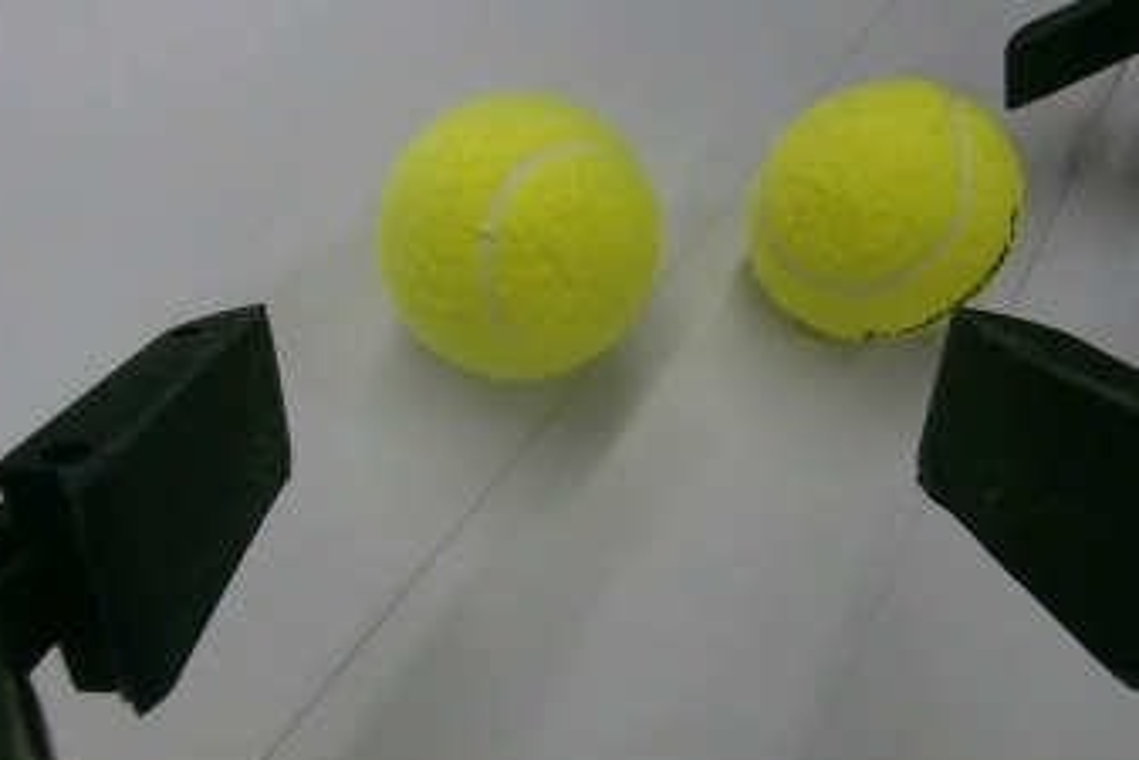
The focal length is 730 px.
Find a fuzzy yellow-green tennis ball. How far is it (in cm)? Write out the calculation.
Pixel: (887, 194)
Edges: (829, 331), (939, 89)
Span in pixels = sqrt((939 - 829)**2 + (331 - 89)**2) = 266 px
Physical span ~ 6.2 cm
Distance = focal length * physical span / span in pixels = 730 * 6.2 / 266 = 17.0 cm
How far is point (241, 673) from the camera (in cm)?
15.1
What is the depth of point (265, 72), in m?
0.248
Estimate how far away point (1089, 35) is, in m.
0.222
